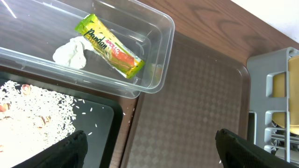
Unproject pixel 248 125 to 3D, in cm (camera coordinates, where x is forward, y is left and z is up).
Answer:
(39.4, -25.7, -10.9)

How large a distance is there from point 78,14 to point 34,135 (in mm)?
232

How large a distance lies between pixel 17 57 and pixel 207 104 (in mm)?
365

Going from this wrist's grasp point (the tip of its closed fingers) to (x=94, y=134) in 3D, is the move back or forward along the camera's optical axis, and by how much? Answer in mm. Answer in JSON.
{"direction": "forward", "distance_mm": 180}

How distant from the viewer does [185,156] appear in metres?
0.333

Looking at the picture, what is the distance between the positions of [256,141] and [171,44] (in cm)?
33.2

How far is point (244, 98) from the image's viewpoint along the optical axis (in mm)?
416

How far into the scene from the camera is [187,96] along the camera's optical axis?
1.175 feet

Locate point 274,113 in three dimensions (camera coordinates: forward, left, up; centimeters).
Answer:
(35.8, -29.5, -7.0)

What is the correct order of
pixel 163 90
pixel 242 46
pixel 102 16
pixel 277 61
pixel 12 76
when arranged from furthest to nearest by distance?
pixel 242 46 → pixel 277 61 → pixel 163 90 → pixel 102 16 → pixel 12 76

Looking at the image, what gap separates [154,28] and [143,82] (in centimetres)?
10.6

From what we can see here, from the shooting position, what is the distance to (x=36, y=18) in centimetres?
27.1

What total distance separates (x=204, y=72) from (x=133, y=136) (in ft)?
0.771

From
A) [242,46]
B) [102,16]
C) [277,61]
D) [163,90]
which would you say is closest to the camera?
[102,16]

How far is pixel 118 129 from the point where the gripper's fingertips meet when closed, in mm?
208

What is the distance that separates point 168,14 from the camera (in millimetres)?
377

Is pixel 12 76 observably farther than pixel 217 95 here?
No

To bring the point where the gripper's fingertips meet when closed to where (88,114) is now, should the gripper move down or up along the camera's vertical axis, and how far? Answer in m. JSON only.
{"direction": "down", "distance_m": 0.022}

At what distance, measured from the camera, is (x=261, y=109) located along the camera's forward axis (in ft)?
1.243

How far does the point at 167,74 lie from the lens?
34.8 centimetres

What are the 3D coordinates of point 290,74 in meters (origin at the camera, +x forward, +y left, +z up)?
(0.349, -0.324, 0.022)

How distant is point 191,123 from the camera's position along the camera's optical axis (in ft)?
1.154

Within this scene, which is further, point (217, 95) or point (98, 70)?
point (217, 95)

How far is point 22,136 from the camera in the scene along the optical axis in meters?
0.237

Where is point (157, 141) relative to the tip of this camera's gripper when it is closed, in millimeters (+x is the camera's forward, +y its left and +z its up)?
(220, -14, -85)

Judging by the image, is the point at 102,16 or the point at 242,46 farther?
the point at 242,46

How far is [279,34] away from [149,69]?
1.802 ft
